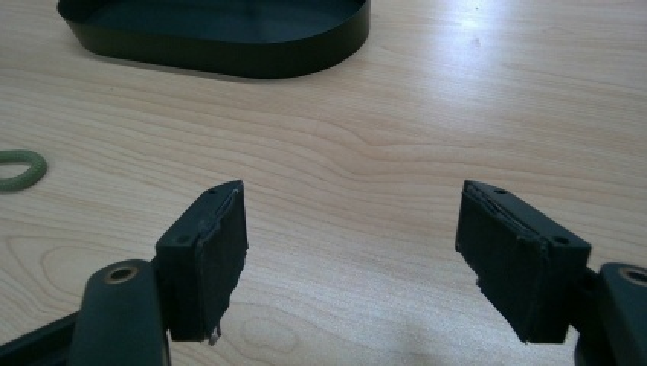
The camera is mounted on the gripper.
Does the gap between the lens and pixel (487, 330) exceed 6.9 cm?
yes

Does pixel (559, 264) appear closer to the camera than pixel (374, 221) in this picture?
yes

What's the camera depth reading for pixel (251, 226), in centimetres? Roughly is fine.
~18 cm

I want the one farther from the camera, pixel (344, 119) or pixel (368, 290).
pixel (344, 119)

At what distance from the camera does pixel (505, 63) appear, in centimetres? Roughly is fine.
~24 cm

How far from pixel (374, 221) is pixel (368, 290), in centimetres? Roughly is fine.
~4 cm

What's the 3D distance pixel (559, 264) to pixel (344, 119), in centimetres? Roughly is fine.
~17 cm

